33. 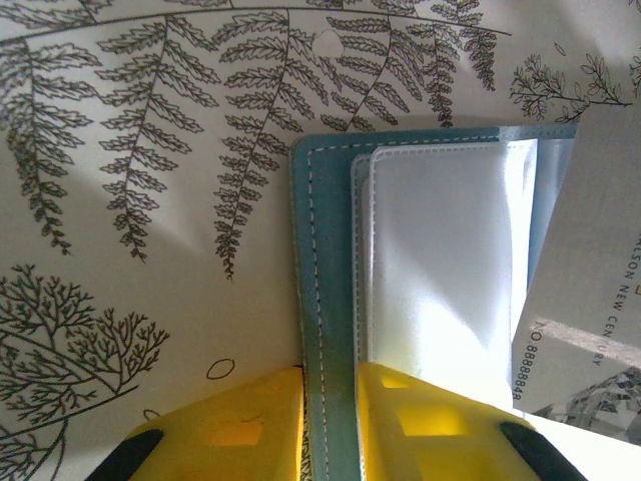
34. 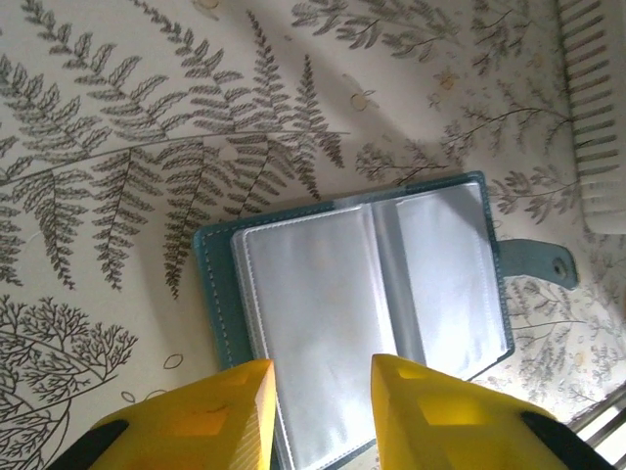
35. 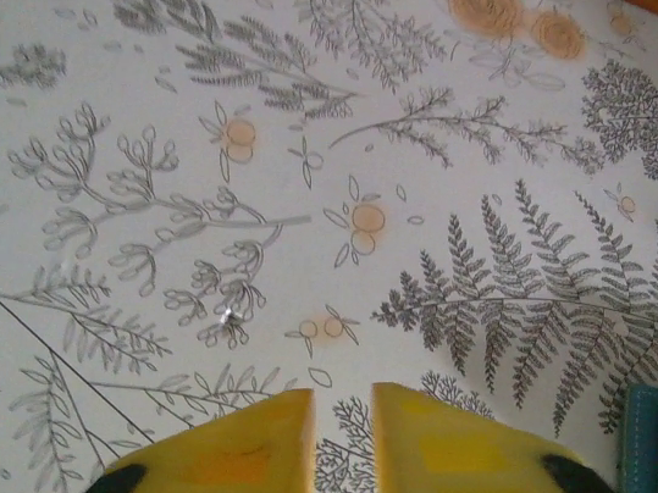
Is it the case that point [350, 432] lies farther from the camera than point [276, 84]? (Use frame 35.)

no

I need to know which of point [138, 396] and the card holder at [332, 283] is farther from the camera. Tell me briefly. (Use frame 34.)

The card holder at [332, 283], by depth.

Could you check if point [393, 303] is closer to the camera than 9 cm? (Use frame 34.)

no

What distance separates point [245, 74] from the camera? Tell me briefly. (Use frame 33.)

About 7.9 cm from the camera.

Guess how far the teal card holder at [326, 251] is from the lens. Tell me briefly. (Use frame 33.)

It's 8.8 cm away.

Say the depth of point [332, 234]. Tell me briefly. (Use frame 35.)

The camera is 17.7 cm from point [332, 234].

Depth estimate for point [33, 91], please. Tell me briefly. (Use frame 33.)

Close to 6.5 cm.

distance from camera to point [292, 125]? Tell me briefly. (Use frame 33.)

8.5 cm or so.

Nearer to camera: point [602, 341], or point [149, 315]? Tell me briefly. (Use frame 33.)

The nearer one is point [149, 315].

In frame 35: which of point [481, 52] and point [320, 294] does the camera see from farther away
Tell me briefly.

I think point [481, 52].

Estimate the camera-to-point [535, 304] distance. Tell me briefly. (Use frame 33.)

Somewhere near 10.4 cm.

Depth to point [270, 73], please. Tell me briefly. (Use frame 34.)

Its depth is about 15.1 cm.

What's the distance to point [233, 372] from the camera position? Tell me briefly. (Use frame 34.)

Roughly 8.3 cm.

